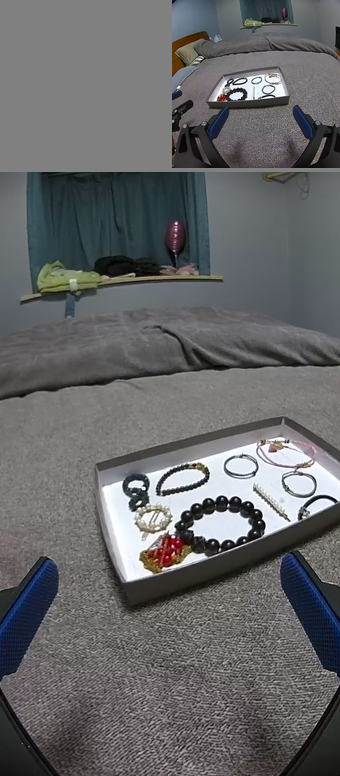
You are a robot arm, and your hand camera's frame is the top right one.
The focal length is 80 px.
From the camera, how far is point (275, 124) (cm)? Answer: I'd say 17.9 centimeters.
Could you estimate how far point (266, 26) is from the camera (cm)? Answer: I'd estimate 176.2 centimeters.
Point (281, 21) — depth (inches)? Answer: Close to 71.4 inches.
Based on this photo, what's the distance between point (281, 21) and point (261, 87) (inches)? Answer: roughly 102.3 inches
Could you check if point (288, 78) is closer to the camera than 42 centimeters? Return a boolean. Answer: true
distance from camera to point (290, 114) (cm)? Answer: 19.1 centimeters.
